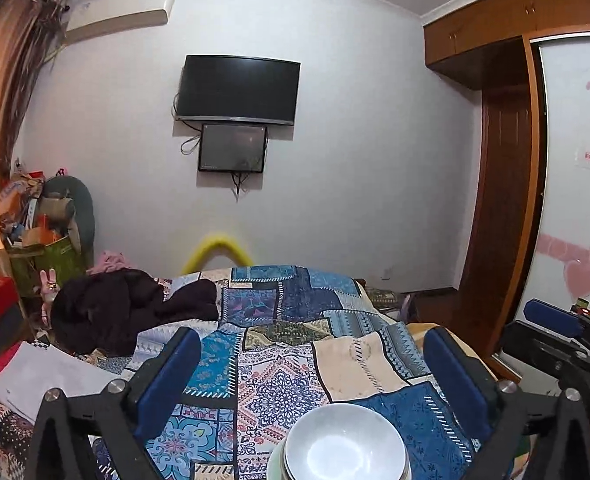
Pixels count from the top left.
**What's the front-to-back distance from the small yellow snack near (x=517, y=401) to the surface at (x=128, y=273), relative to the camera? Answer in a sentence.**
I don't see the small yellow snack anywhere in the frame.

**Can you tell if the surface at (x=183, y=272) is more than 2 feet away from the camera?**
Yes.

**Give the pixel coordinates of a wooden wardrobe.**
(x=510, y=166)

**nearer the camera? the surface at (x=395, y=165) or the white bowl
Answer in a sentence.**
Of the surface at (x=395, y=165) and the white bowl, the lower depth value goes to the white bowl.

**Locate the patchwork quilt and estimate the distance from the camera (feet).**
(x=268, y=364), 1.6 feet

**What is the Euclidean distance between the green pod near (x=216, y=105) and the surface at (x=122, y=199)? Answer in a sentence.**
This image doesn't seem to have a green pod in it.

